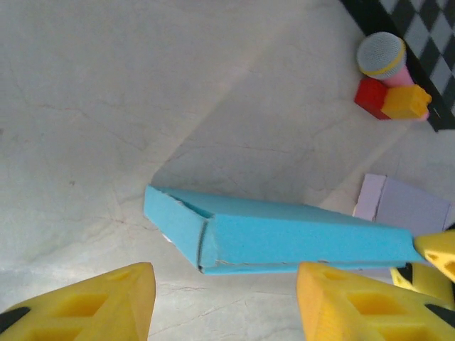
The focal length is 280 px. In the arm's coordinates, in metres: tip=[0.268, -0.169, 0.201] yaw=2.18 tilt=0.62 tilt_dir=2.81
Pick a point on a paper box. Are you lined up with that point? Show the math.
Paper box: at (226, 234)
Spot straight below the gripper: (122, 193)
Offset right in the image ≈ 0.025 m
Offset up in the image ≈ -0.003 m
Image right, in the arm's axes = (cos(yaw), sin(yaw)) = (cos(2.18), sin(2.18)) = (-0.572, 0.820)
Image up, in the arm's axes = (-sin(yaw), cos(yaw)) = (-0.820, -0.572)
Move = offset right * image right + offset up * image up = 0.025 * (-0.572, 0.820) + (-0.003) * (-0.820, -0.572) = (-0.012, 0.022) m
New position = tip + move = (0.268, -0.169) + (-0.012, 0.022) = (0.256, -0.147) m
Length of the move = sqrt((-0.012)^2 + 0.022^2) = 0.025 m
Lined up (within 0.02 m)? 0.025 >= 0.02, so no
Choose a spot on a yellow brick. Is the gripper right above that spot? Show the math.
Yellow brick: at (405, 102)
Spot straight below the gripper: (122, 193)
Offset right in the image ≈ 0.328 m
Offset up in the image ≈ 0.092 m
Image right, in the arm's axes = (cos(yaw), sin(yaw)) = (cos(2.18), sin(2.18)) = (-0.572, 0.820)
Image up, in the arm's axes = (-sin(yaw), cos(yaw)) = (-0.820, -0.572)
Move = offset right * image right + offset up * image up = 0.328 * (-0.572, 0.820) + 0.092 * (-0.820, -0.572) = (-0.263, 0.216) m
New position = tip + move = (0.268, -0.169) + (-0.263, 0.216) = (0.005, 0.047) m
Length of the move = sqrt((-0.263)^2 + 0.216^2) = 0.340 m
Lined up (within 0.02 m)? 0.340 >= 0.02, so no
